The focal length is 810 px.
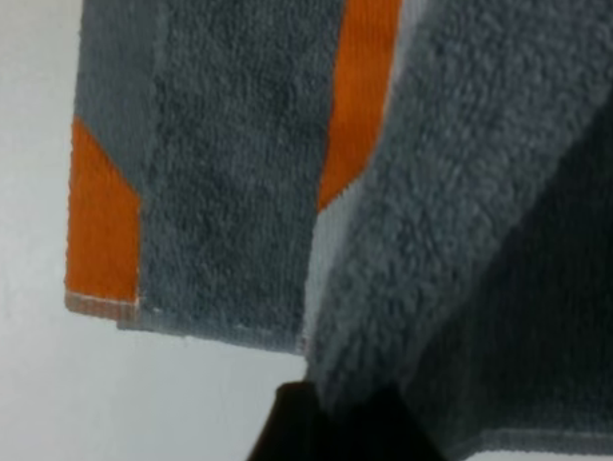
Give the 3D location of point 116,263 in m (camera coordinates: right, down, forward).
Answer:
(-0.054, 0.009, 0.230)

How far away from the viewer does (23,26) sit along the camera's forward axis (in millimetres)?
225

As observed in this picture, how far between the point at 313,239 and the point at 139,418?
3.02 inches

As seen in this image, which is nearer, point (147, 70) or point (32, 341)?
point (147, 70)

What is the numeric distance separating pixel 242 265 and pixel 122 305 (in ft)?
0.127

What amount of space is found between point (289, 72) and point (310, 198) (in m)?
0.034

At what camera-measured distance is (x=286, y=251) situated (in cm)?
22.2

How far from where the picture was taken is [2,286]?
23.6cm

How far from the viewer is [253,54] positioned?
8.41 inches

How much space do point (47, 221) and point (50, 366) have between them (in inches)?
1.71

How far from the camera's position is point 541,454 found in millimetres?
240

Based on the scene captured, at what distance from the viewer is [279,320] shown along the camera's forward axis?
0.225 m

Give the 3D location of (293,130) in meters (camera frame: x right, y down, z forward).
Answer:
(-0.004, -0.027, 0.218)

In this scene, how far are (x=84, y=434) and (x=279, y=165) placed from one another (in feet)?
0.331

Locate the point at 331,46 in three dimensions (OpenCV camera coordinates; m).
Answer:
(0.007, -0.049, 0.215)

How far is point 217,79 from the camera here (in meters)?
0.215

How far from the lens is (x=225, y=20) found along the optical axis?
211mm

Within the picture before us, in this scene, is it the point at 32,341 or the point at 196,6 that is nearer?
the point at 196,6

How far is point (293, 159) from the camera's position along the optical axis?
0.717ft

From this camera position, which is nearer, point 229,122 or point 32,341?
point 229,122

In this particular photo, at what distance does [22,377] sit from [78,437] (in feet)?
0.080
